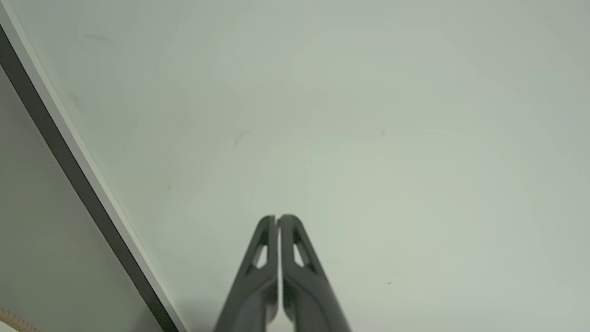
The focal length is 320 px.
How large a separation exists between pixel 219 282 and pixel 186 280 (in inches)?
3.27

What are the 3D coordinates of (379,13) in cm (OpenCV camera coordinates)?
(12.4, -22.4, 50.7)

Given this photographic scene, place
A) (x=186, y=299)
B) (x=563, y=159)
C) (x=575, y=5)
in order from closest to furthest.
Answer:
(x=575, y=5)
(x=563, y=159)
(x=186, y=299)

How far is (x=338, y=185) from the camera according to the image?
62.7 cm

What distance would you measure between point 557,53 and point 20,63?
87.5 cm

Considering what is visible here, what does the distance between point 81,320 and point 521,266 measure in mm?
916

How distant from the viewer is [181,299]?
77.6 centimetres

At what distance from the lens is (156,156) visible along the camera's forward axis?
0.61 m

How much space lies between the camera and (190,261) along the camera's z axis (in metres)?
0.72

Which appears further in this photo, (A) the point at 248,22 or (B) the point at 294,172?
(B) the point at 294,172

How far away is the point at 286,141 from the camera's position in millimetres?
593

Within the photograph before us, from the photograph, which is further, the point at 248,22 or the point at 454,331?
the point at 454,331

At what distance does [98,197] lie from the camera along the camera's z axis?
0.64m

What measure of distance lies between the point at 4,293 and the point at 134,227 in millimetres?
267

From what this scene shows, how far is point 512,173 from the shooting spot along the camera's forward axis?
60.8 centimetres

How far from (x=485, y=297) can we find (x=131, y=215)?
2.680 feet

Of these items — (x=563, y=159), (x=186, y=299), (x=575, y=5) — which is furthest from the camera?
(x=186, y=299)

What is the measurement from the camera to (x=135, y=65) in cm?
54.2

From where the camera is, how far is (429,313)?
0.76 metres

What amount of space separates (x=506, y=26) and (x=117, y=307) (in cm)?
90.3

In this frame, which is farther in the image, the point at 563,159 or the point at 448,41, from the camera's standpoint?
the point at 563,159

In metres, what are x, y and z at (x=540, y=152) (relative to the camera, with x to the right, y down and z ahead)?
(0.428, -0.023, 0.589)

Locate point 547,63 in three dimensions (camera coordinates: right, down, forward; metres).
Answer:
(0.389, -0.157, 0.529)
